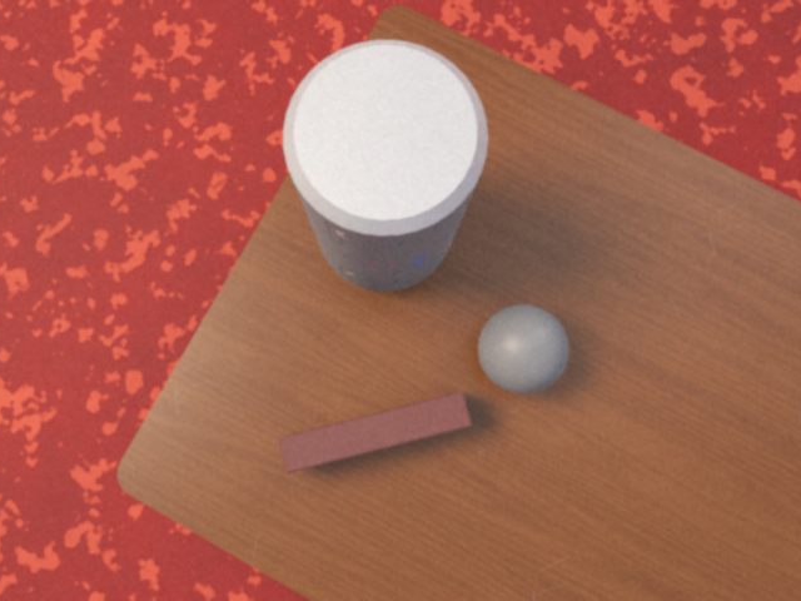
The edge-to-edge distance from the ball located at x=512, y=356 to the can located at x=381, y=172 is 3.4 centimetres.
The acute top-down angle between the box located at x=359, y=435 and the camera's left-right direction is 14 degrees.
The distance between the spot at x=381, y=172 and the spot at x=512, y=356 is 11.4 centimetres.
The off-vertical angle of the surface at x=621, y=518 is 90 degrees.
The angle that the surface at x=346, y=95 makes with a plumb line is 90 degrees.
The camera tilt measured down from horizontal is 82 degrees.
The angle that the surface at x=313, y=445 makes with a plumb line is 90 degrees.
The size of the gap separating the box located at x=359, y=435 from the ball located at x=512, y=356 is 1.4 centimetres.
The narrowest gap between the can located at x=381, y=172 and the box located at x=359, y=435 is 5.3 centimetres.
